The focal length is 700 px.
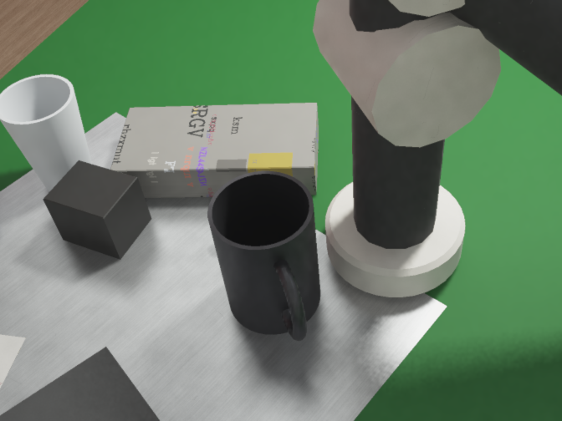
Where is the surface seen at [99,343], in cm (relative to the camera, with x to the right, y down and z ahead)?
(-14.1, 10.3, 55.0)

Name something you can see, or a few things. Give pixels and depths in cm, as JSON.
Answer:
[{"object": "cup", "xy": [48, 134], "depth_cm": 60.2}, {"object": "mug", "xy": [261, 269], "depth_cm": 47.9}, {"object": "box", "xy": [217, 146], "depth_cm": 63.7}]

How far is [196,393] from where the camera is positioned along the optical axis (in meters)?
0.513

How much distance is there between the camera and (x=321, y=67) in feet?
2.505

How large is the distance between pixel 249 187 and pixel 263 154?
0.111m

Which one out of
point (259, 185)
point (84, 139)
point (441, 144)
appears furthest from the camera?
point (84, 139)

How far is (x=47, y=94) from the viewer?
25.29 inches

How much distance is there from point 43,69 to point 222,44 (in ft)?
0.669

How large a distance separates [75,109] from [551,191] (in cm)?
42.4

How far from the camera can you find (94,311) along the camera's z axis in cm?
57.0

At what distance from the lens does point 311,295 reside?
1.738 ft

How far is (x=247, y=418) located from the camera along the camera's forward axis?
1.628 feet

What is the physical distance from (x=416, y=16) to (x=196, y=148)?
0.971ft

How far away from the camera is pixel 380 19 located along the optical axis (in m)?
0.396

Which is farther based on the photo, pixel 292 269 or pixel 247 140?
pixel 247 140

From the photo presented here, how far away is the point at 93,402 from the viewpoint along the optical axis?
42.1 cm

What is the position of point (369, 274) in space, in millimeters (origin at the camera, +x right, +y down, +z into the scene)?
(68, 49, 535)

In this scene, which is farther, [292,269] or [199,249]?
[199,249]
